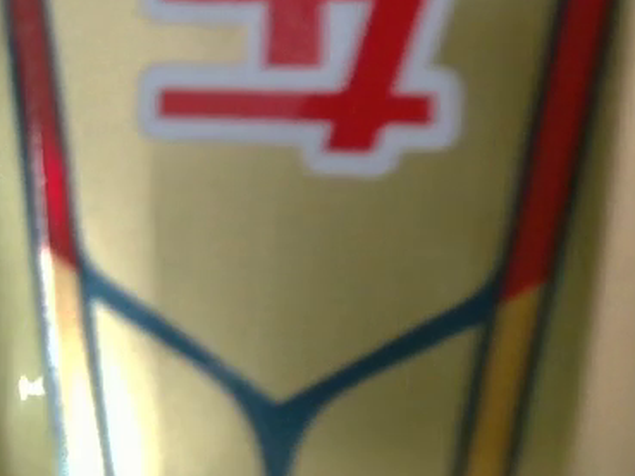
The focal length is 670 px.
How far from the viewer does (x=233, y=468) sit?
0.144 feet

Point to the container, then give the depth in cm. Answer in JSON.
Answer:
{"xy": [303, 220], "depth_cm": 4.3}

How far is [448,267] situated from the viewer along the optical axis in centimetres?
4.4

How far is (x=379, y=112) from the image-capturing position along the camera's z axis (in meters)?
0.042

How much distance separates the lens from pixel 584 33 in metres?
0.042

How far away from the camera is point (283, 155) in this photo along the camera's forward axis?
0.138 feet

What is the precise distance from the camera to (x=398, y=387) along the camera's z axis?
1.76 inches

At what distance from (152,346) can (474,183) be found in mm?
23

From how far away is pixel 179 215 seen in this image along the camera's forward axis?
1.68 inches

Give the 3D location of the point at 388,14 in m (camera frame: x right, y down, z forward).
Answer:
(0.004, -0.014, 0.041)

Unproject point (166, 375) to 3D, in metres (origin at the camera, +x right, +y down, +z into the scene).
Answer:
(-0.010, 0.009, 0.044)

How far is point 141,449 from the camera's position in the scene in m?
0.044
